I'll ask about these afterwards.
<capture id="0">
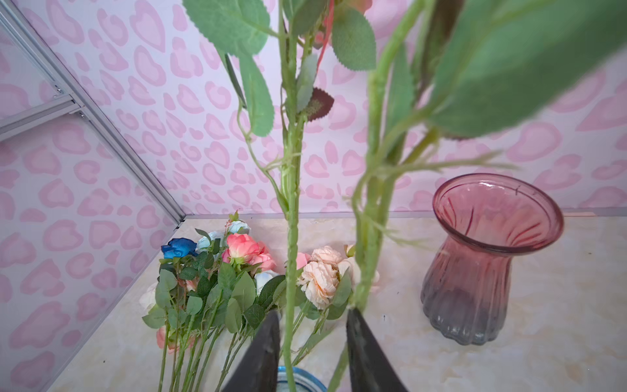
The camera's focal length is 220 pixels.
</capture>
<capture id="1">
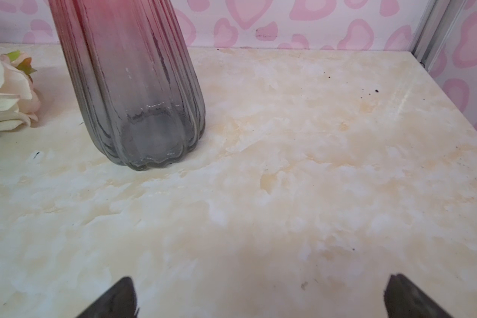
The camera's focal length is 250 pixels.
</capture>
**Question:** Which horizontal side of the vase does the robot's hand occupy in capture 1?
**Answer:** Right.

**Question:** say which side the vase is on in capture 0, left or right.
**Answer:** Right.

